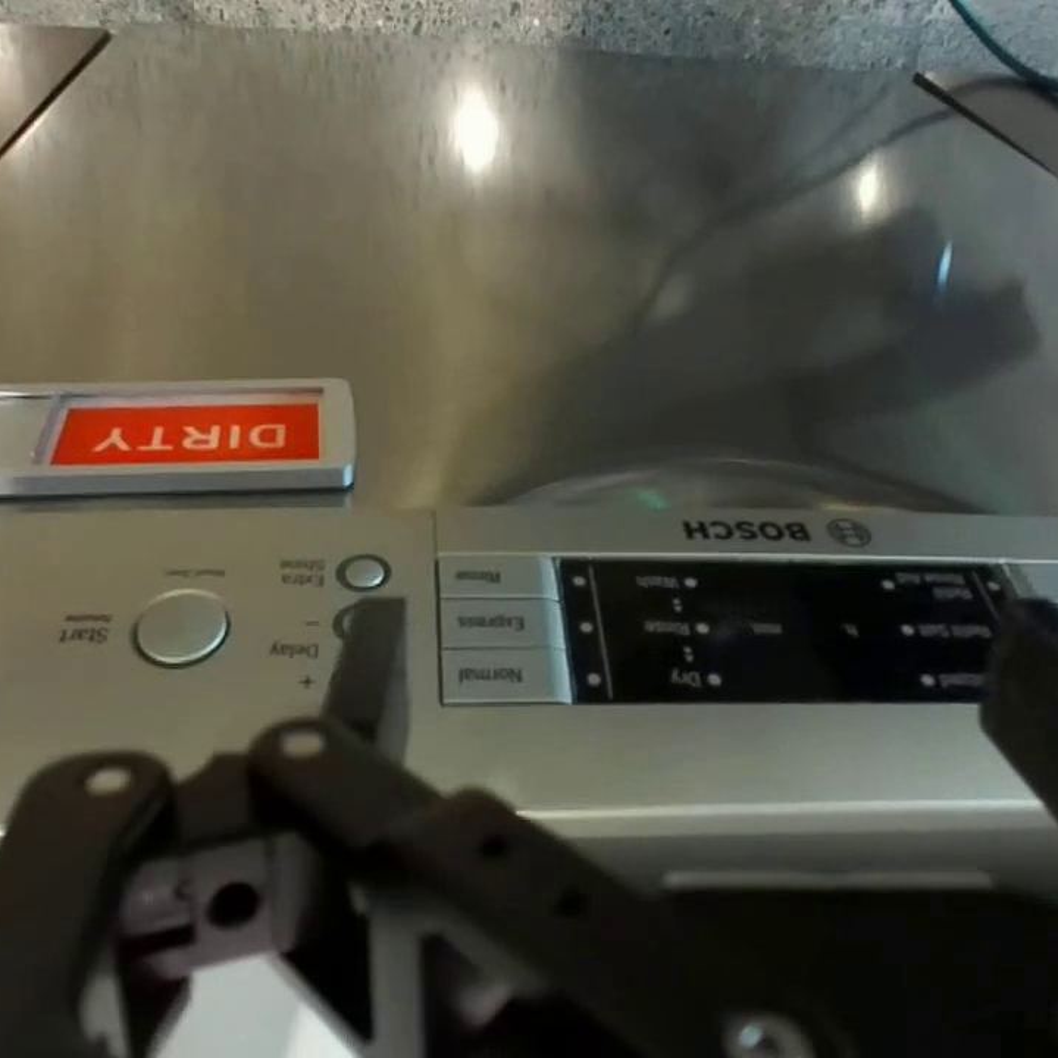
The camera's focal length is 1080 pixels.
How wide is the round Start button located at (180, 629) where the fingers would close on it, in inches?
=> 0.8 inches
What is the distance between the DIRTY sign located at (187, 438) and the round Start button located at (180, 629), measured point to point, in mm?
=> 85 millimeters
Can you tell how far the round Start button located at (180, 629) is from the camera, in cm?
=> 24.3 centimeters
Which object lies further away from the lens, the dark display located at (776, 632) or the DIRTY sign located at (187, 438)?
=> the DIRTY sign
